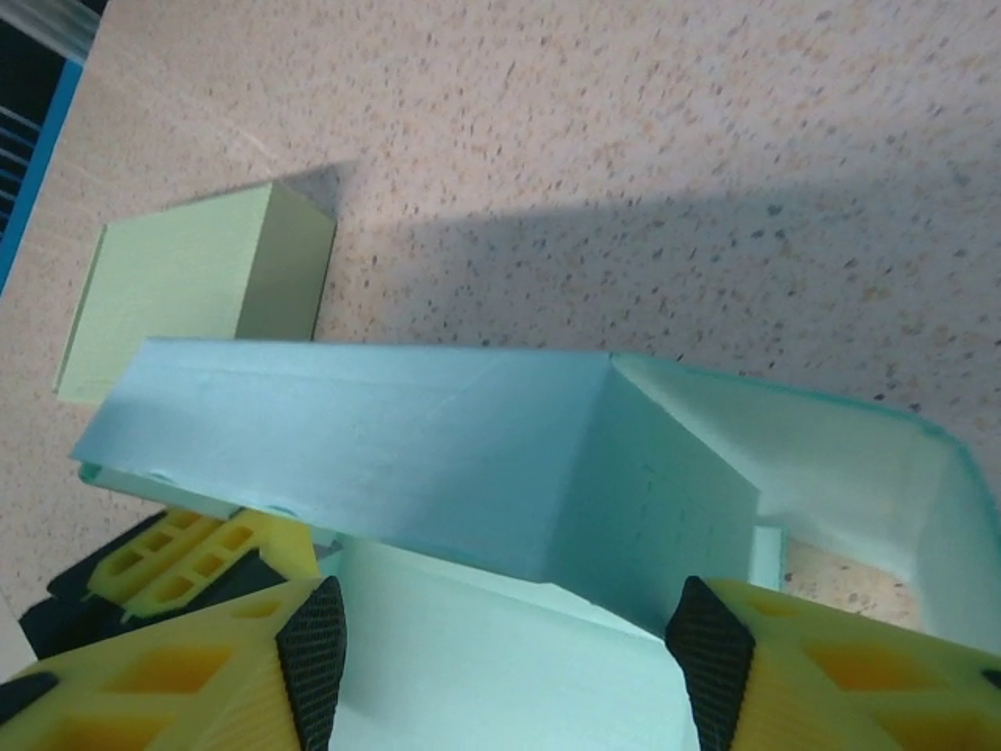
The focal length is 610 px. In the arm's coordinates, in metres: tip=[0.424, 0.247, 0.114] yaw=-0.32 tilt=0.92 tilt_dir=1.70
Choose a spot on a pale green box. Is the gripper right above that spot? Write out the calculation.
Pale green box: at (224, 266)
Where the gripper would land: (686, 601)
Error right in the picture ~ -0.177 m
Error up in the picture ~ 0.141 m
Picture right, in the arm's axes = (cos(yaw), sin(yaw)) = (cos(-0.32), sin(-0.32)) = (0.949, -0.315)
Picture up, in the arm's axes = (-sin(yaw), cos(yaw)) = (0.315, 0.949)
Move = error right * picture right + error up * picture up = -0.177 * (0.949, -0.315) + 0.141 * (0.315, 0.949) = (-0.124, 0.190) m
New position = tip + move = (0.424, 0.247) + (-0.124, 0.190) = (0.300, 0.437) m
Distance to move = sqrt((-0.124)**2 + 0.190**2) = 0.227 m
Lined up (within 0.02 m)? 0.227 >= 0.02, so no
